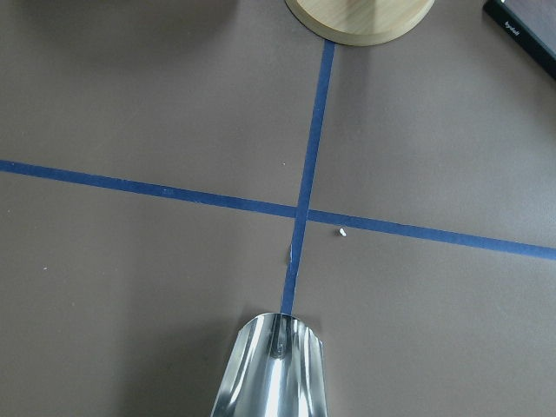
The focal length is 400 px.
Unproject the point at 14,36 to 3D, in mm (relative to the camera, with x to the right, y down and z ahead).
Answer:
(-239, -155, 360)

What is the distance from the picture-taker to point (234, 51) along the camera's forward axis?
0.362 meters

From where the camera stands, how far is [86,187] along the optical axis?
355 millimetres

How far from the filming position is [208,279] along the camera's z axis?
353mm

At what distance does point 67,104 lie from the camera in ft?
1.174

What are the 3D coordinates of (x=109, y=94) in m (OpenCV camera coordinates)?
(-0.152, -0.101, 0.359)

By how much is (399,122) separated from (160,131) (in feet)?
0.701

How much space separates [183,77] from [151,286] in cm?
18.7

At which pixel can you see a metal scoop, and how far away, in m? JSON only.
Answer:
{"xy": [274, 373], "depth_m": 0.330}

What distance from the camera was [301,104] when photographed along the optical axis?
1.182 ft

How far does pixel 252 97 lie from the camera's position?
14.18 inches

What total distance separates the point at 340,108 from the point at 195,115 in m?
0.130

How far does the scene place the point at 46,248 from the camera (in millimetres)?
352

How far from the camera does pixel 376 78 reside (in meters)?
0.362

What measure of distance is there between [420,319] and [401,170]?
132 mm
